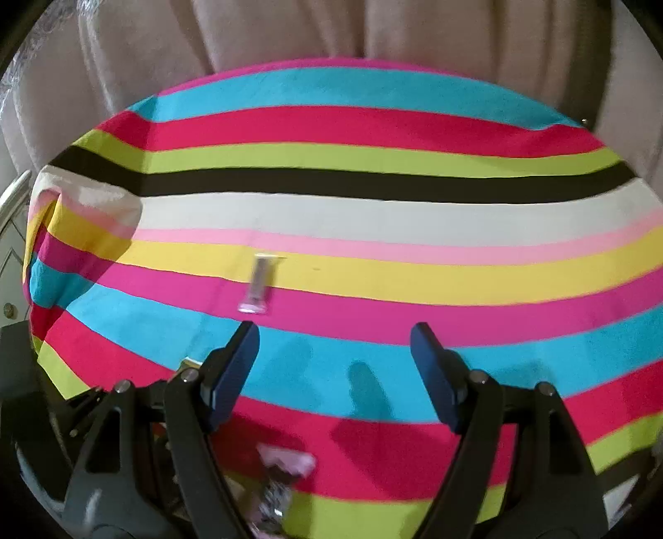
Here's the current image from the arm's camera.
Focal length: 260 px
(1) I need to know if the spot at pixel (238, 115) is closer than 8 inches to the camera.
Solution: Nope.
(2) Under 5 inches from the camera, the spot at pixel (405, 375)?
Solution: Nope.
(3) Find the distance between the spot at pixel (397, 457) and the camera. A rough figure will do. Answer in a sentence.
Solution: By my estimate, the spot at pixel (397, 457) is 6 inches from the camera.
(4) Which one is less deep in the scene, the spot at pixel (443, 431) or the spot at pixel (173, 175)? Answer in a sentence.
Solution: Between the spot at pixel (443, 431) and the spot at pixel (173, 175), the one more in the foreground is the spot at pixel (443, 431).
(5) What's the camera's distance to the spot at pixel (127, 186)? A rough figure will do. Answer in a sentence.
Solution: From the lens, the spot at pixel (127, 186) is about 12 inches away.
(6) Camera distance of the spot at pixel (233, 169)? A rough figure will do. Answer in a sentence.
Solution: The camera sees the spot at pixel (233, 169) at a depth of 13 inches.
